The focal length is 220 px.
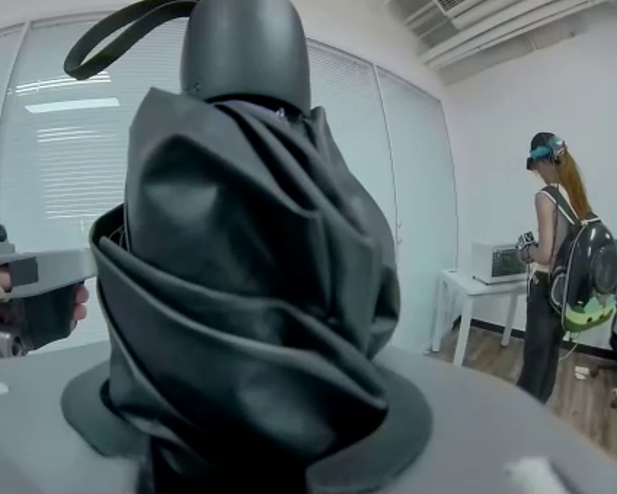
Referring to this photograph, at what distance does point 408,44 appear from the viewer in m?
1.714

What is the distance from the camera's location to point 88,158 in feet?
1.748

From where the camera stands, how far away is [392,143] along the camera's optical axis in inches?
59.31

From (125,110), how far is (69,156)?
311 millimetres

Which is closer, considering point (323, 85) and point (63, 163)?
point (63, 163)

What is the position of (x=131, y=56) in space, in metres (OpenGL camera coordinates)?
(-0.740, 0.868, -0.557)

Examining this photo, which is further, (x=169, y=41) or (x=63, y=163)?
(x=169, y=41)

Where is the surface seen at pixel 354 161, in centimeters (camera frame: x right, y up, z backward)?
(29.7, 51.9, -132.1)

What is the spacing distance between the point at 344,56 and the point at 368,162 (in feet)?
2.617

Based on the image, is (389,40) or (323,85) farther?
(389,40)

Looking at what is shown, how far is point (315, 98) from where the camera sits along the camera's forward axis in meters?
1.154

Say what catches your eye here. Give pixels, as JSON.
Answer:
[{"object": "folded black umbrella", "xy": [240, 292]}, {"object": "grey handle", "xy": [243, 47]}]

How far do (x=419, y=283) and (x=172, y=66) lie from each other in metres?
2.152

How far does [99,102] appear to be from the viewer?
520mm

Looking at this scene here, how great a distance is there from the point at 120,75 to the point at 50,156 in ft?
1.557

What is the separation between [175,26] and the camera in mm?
645

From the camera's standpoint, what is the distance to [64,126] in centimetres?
44.6

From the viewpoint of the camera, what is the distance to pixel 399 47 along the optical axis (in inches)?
63.90
